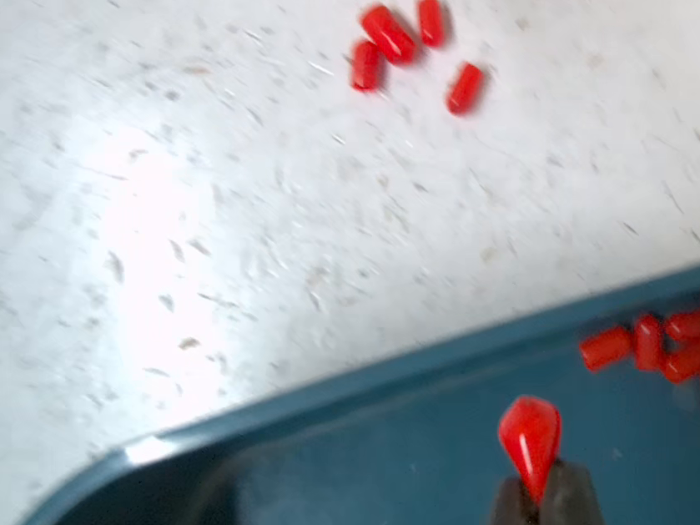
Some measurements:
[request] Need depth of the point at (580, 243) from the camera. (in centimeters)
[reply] About 20.3 centimeters.
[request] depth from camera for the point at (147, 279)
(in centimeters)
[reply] Estimated at 23.4 centimeters.
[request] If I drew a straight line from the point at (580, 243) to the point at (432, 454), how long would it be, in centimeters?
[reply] Somewhere around 9.0 centimeters.
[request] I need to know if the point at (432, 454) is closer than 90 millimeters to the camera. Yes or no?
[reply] No
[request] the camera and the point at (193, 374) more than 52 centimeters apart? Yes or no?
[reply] No
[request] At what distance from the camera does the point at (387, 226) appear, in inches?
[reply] Depth: 8.6 inches.
